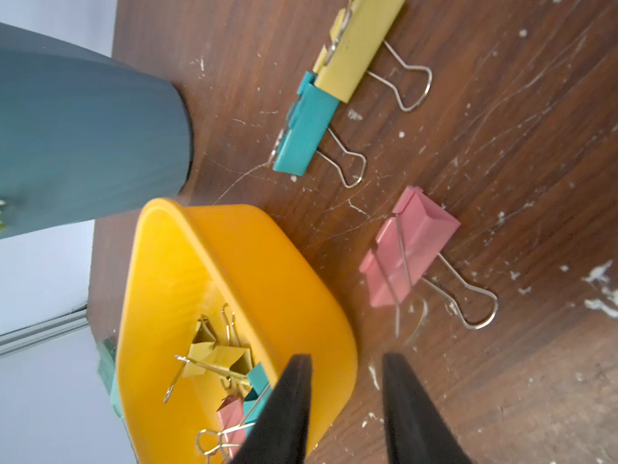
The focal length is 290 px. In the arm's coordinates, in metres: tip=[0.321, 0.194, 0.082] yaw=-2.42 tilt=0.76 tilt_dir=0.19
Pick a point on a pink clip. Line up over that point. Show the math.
Pink clip: pixel (428, 224)
Going straight down, the gripper lands at: (421, 302)
Gap right in the image ~ 0.009 m
Gap up in the image ~ 0.040 m
Image right, in the arm's axes = (cos(yaw), sin(yaw)) = (cos(-2.42), sin(-2.42)) = (-0.751, -0.661)
Image up, in the arm's axes = (-sin(yaw), cos(yaw)) = (0.661, -0.751)
Move = gap right * image right + gap up * image up = 0.009 * (-0.751, -0.661) + 0.040 * (0.661, -0.751) = (0.020, -0.036) m
Goal = tip + move = (0.321, 0.194) + (0.020, -0.036) = (0.341, 0.158) m
Length of the move = sqrt(0.020**2 + (-0.036)**2) = 0.041 m
Lined up before moving (within 0.02 m)? 0.041 >= 0.02, so no
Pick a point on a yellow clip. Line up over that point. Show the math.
Yellow clip: pixel (365, 21)
Going straight down, the gripper lands at: (421, 302)
Gap right in the image ~ -0.024 m
Gap up in the image ~ 0.126 m
Image right, in the arm's axes = (cos(yaw), sin(yaw)) = (cos(-2.42), sin(-2.42)) = (-0.751, -0.661)
Image up, in the arm's axes = (-sin(yaw), cos(yaw)) = (0.661, -0.751)
Move = gap right * image right + gap up * image up = -0.024 * (-0.751, -0.661) + 0.126 * (0.661, -0.751) = (0.101, -0.079) m
Goal = tip + move = (0.321, 0.194) + (0.101, -0.079) = (0.422, 0.115) m
Length of the move = sqrt(0.101**2 + (-0.079)**2) = 0.128 m
Lined up before moving (within 0.02 m)? 0.128 >= 0.02, so no
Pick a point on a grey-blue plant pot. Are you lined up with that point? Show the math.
Grey-blue plant pot: pixel (85, 125)
Going straight down, the gripper lands at: (421, 302)
Gap right in the image ~ -0.193 m
Gap up in the image ~ 0.088 m
Image right, in the arm's axes = (cos(yaw), sin(yaw)) = (cos(-2.42), sin(-2.42)) = (-0.751, -0.661)
Image up, in the arm's axes = (-sin(yaw), cos(yaw)) = (0.661, -0.751)
Move = gap right * image right + gap up * image up = -0.193 * (-0.751, -0.661) + 0.088 * (0.661, -0.751) = (0.203, 0.061) m
Goal = tip + move = (0.321, 0.194) + (0.203, 0.061) = (0.524, 0.255) m
Length of the move = sqrt(0.203**2 + 0.061**2) = 0.212 m
Lined up (within 0.02 m)? 0.212 >= 0.02, so no
